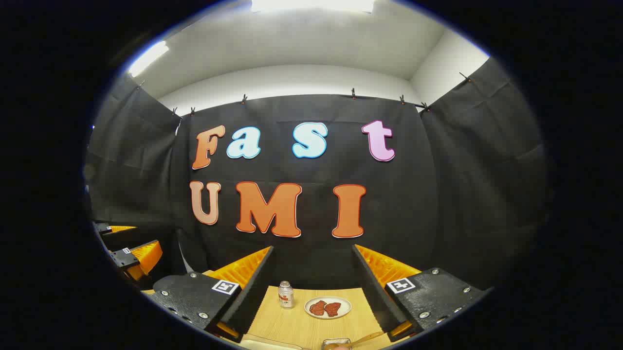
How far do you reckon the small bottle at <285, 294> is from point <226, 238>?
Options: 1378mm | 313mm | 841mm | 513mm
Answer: 513mm
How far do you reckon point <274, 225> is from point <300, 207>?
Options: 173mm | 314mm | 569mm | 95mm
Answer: 173mm
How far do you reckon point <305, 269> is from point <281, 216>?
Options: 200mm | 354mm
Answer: 354mm
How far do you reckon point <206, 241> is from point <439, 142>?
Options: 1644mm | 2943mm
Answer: 1644mm
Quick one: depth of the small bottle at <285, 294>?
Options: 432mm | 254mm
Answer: 432mm
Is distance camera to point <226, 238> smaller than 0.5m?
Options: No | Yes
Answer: No
